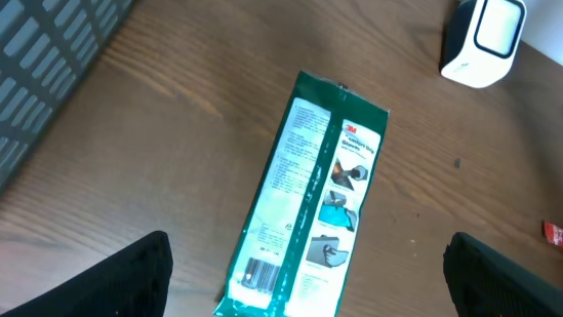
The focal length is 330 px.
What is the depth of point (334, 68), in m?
0.460
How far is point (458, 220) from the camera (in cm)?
47.4
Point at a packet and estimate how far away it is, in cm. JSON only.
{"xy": [290, 261], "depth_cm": 37.3}
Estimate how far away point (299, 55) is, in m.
0.446
